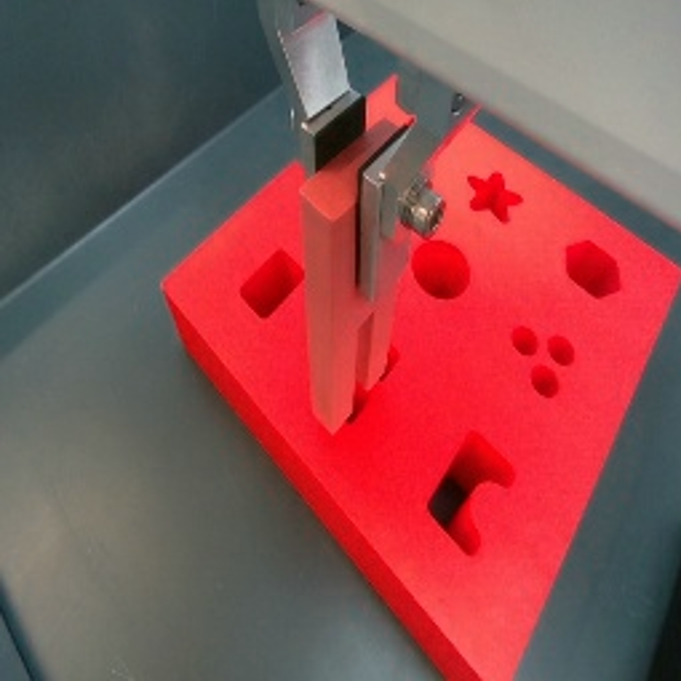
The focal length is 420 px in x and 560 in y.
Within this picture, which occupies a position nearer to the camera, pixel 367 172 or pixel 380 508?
pixel 367 172

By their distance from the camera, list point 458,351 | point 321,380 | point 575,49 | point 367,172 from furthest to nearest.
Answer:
point 458,351 > point 321,380 > point 367,172 > point 575,49

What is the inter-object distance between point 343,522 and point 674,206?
6.54 inches

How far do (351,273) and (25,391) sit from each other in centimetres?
24.0

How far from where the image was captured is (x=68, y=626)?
206 mm

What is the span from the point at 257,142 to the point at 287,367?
0.21 meters

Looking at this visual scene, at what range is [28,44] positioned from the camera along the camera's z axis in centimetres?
25.3

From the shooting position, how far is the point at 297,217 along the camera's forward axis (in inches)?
10.38

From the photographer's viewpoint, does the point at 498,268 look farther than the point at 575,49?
Yes

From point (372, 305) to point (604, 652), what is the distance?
0.19 meters

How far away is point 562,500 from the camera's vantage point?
19.5 cm

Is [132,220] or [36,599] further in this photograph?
[132,220]

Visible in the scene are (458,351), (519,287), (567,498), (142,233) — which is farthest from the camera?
(142,233)

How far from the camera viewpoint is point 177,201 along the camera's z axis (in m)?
0.33

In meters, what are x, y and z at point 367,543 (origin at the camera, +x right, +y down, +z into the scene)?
(0.012, 0.068, 0.187)

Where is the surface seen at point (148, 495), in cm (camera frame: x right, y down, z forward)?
(-11.0, 6.6, 23.5)

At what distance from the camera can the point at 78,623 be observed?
207 mm

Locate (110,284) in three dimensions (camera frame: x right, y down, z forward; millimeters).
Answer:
(-166, -30, 296)

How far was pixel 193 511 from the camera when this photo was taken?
0.23 m

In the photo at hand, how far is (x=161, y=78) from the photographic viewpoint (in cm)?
32.0

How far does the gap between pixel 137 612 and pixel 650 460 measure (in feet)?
0.99

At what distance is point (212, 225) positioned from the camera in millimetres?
324

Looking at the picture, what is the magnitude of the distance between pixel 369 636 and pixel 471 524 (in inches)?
2.74
